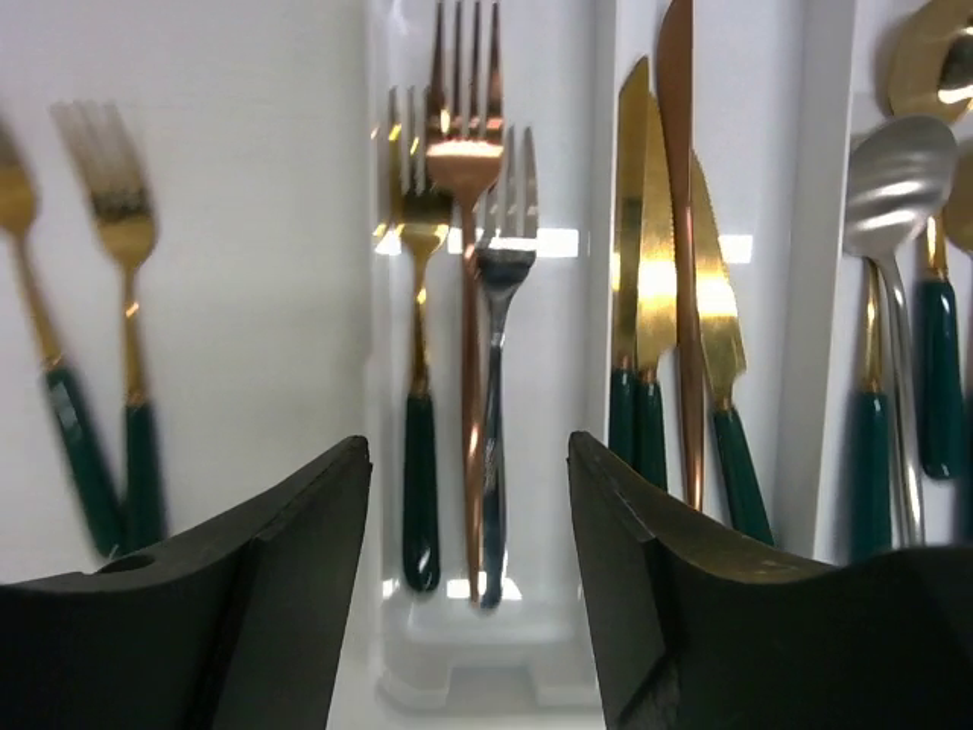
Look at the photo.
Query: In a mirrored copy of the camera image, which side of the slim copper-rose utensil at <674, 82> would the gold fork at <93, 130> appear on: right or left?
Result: right
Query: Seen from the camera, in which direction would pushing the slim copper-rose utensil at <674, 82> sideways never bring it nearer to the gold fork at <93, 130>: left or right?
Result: right
